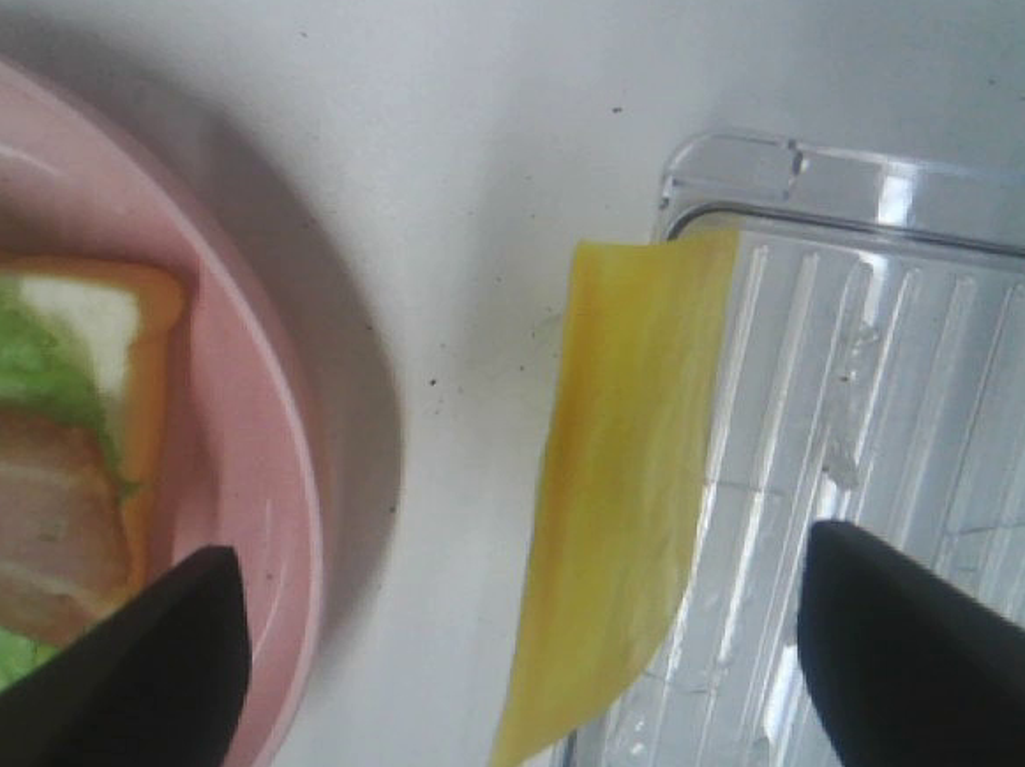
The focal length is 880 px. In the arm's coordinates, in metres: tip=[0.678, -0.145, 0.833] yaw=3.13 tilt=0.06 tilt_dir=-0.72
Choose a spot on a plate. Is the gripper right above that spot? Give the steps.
Plate: pixel (41, 178)
Spot straight below the gripper: (515, 380)
Offset right in the picture ≈ -0.105 m
Offset up in the picture ≈ 0.044 m
Picture right, in the arm's axes = (cos(yaw), sin(yaw)) = (cos(3.13), sin(3.13)) = (-1.000, 0.012)
Picture up, in the arm's axes = (-sin(yaw), cos(yaw)) = (-0.012, -1.000)
Move = offset right × picture right + offset up × picture up = -0.105 × (-1.000, 0.012) + 0.044 × (-0.012, -1.000) = (0.104, -0.045) m
Goal = tip + move = (0.678, -0.145) + (0.104, -0.045) = (0.782, -0.190) m
Distance to move = √(0.104² + (-0.045)²) = 0.113 m
Lined up (within 0.02 m)? 0.113 ≥ 0.02, so no
